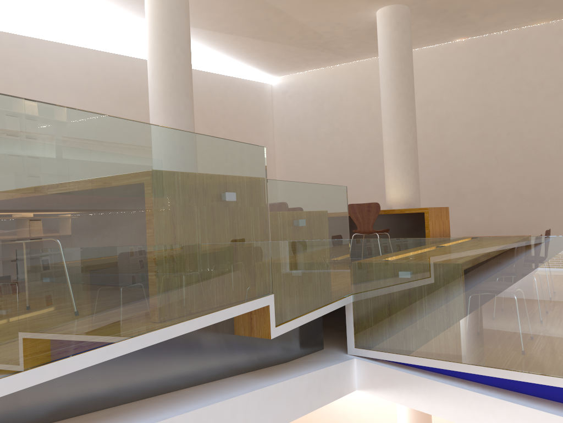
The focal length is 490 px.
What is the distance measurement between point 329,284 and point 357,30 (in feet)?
16.1

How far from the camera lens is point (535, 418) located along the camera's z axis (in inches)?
106

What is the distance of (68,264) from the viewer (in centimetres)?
149

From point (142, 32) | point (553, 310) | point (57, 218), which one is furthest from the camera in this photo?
point (142, 32)

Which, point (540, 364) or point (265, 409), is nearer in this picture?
point (265, 409)

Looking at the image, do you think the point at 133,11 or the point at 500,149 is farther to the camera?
the point at 500,149

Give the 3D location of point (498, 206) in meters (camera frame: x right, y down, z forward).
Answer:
(3.15, -0.08, 7.05)

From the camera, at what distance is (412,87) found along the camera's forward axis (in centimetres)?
615

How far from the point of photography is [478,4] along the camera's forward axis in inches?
242

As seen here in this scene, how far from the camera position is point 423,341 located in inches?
123

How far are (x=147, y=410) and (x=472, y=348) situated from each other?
1.98 metres

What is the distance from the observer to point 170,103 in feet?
15.1

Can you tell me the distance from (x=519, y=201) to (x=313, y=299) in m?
5.13

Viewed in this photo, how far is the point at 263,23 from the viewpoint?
659 centimetres

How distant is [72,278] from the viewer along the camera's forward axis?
1.50 meters

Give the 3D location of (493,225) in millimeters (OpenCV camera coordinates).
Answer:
(3091, 204, 7091)

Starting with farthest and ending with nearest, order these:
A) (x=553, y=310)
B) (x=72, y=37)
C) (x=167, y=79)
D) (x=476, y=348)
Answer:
(x=72, y=37)
(x=167, y=79)
(x=476, y=348)
(x=553, y=310)

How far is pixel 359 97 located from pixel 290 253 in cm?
608

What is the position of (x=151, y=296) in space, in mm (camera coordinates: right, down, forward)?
(-476, 309, 1786)

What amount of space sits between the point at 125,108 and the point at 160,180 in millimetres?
4979

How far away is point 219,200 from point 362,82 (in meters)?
6.61

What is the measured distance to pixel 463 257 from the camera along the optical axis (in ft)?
9.74

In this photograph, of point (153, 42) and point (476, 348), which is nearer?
point (476, 348)
